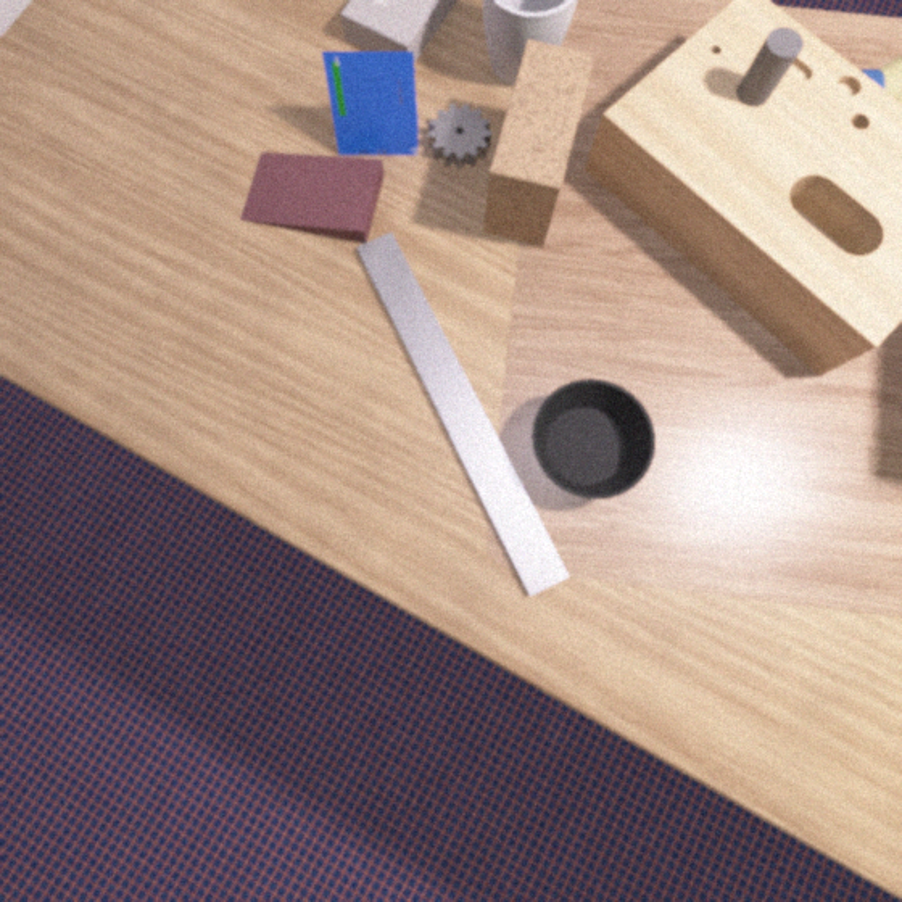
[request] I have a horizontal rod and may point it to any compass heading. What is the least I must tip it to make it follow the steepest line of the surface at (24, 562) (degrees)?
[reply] 0 degrees.
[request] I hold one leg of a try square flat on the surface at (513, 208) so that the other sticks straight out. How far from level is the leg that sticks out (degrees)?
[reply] 0 degrees.
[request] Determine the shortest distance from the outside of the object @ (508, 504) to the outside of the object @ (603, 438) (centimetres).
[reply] 1.8 centimeters.
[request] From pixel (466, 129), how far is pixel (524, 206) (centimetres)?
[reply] 9.1 centimeters.
